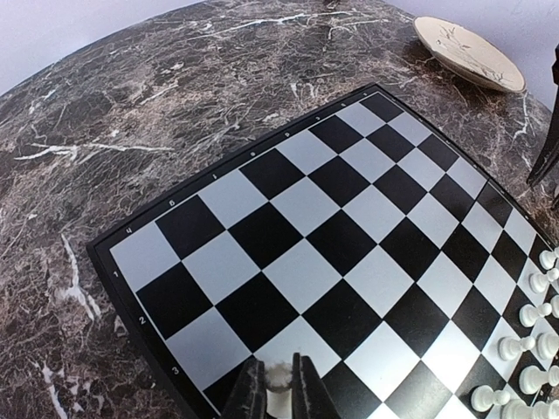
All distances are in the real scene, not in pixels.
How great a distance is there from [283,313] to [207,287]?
42 millimetres

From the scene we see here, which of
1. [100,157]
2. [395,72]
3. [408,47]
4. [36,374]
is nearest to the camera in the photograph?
[36,374]

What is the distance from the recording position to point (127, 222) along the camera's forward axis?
0.170m

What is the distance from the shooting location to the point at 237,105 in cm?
25.4

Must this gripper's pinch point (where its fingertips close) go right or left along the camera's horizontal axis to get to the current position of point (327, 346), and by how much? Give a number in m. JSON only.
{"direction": "right", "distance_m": 0.025}

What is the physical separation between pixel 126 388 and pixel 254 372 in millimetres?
106

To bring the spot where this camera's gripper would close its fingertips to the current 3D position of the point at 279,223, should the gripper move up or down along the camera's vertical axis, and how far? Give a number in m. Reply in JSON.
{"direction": "up", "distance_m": 0.047}

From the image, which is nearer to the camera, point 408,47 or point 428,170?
point 428,170

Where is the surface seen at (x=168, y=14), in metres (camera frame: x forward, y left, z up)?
(0.367, 0.156, 0.296)

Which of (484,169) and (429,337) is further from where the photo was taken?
(484,169)

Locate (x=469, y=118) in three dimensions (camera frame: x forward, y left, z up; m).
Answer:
(0.276, -0.222, 0.103)

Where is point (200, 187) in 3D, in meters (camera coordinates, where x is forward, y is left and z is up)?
(0.185, 0.045, 0.015)

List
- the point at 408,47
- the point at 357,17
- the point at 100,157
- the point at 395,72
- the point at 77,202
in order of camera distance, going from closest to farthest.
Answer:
the point at 77,202 → the point at 100,157 → the point at 395,72 → the point at 408,47 → the point at 357,17

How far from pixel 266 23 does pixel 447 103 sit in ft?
0.833

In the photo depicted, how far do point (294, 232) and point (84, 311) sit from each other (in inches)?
5.48

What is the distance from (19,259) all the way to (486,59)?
2.056 feet

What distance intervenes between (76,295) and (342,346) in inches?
6.38

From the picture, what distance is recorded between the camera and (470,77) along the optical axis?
30.9 cm

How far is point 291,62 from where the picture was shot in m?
0.297

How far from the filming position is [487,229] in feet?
0.593

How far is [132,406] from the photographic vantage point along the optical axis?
12.8cm

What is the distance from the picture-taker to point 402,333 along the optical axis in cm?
14.3

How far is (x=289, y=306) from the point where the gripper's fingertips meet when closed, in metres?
0.057

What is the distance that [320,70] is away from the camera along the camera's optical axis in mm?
292

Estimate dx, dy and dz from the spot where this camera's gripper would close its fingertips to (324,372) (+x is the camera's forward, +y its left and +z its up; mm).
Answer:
(39, -24, -26)

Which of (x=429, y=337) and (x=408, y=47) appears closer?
(x=429, y=337)

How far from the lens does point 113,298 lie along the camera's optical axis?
0.472 feet
